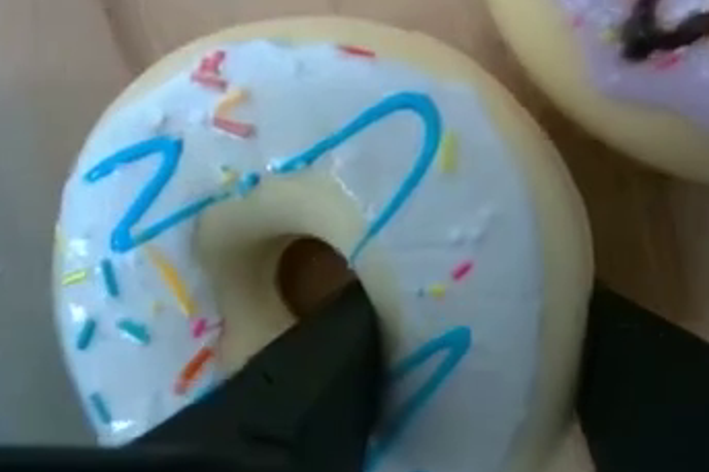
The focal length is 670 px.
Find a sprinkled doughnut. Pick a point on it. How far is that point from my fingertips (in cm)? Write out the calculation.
Where the fingertips would meet: at (476, 304), depth ≈ 11.0 cm
Sprinkled doughnut: at (318, 128), depth ≈ 8.2 cm
Forward = object depth − fingertip depth = 8.2 − 11.0 = -2.8 cm
Right of the fingertips ≈ -2.2 cm
Down from the fingertips ≈ -2.6 cm
Straight-line distance = √(forward² + right² + down²) = √((-2.8)² + (-2.2)² + (-2.6)²) = 4.4 cm
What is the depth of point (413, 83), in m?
0.080
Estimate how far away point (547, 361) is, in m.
0.080
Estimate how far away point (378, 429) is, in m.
0.085
